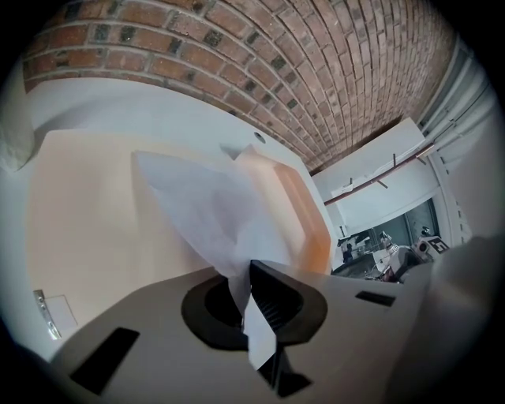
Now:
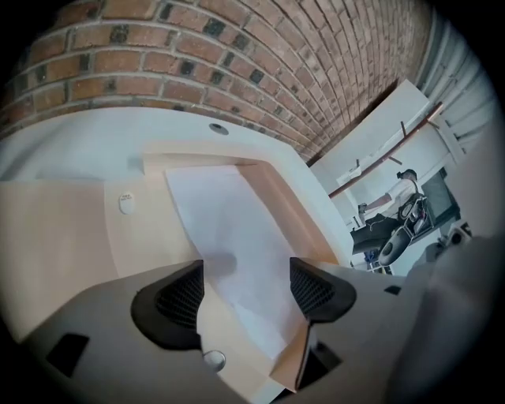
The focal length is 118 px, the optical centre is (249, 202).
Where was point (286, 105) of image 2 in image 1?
[305, 126]
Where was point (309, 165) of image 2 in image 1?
[311, 175]
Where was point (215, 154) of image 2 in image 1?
[274, 160]
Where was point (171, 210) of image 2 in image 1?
[251, 186]
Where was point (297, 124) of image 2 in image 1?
[308, 141]
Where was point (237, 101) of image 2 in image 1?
[273, 118]
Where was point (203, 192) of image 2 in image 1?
[263, 180]
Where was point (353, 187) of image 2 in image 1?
[344, 200]
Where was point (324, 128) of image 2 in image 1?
[329, 147]
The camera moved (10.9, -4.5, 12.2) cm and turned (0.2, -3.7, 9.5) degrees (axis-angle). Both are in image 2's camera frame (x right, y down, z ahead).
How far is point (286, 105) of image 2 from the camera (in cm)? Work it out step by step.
Match in image 1: (305, 126)
Lens distortion: too large to triangulate
Estimated depth ≈ 40.2 cm
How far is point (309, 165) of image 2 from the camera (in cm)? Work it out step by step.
Match in image 1: (311, 175)
Lens distortion: too large to triangulate
Estimated depth ≈ 106.8 cm
